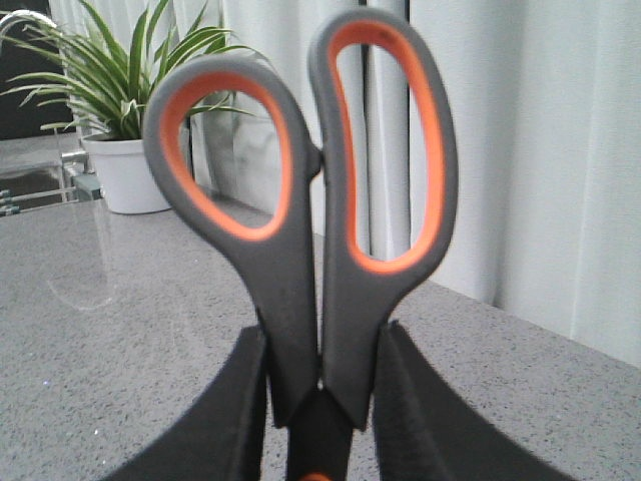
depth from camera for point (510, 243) 0.52 m, roughly.
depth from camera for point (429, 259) 0.13 m, roughly.
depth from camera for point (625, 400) 0.36 m, roughly.
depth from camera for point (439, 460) 0.06 m, roughly.
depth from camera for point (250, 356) 0.10 m, roughly.
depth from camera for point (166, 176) 0.12 m, roughly.
